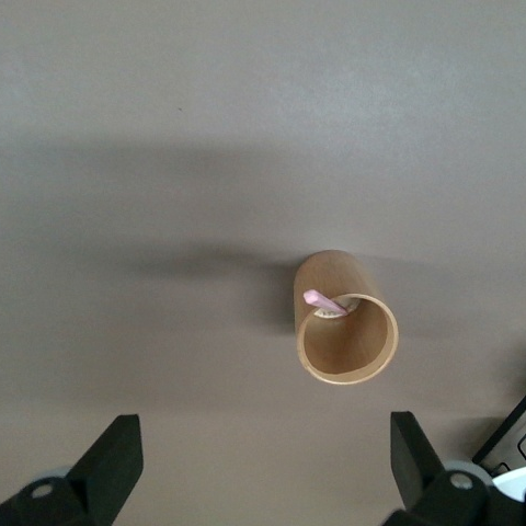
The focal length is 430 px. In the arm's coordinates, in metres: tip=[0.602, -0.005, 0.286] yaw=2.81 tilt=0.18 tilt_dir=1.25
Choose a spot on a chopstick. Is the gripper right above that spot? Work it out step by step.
Chopstick: pixel (323, 301)
Where the gripper would land: (280, 243)
Error right in the image: about 0.034 m
Error up in the image: about -0.016 m
Image right, in the arm's axes = (cos(yaw), sin(yaw)) = (cos(2.81), sin(2.81)) = (-0.946, 0.326)
Image up, in the arm's axes = (-sin(yaw), cos(yaw)) = (-0.326, -0.946)
Move = error right * image right + error up * image up = 0.034 * (-0.946, 0.326) + (-0.016) * (-0.326, -0.946) = (-0.027, 0.026) m
Target = tip + move = (0.602, -0.005) + (-0.027, 0.026) = (0.575, 0.021) m
Length of the move = sqrt((-0.027)^2 + 0.026^2) = 0.037 m
Lined up (within 0.02 m)? 0.037 >= 0.02, so no
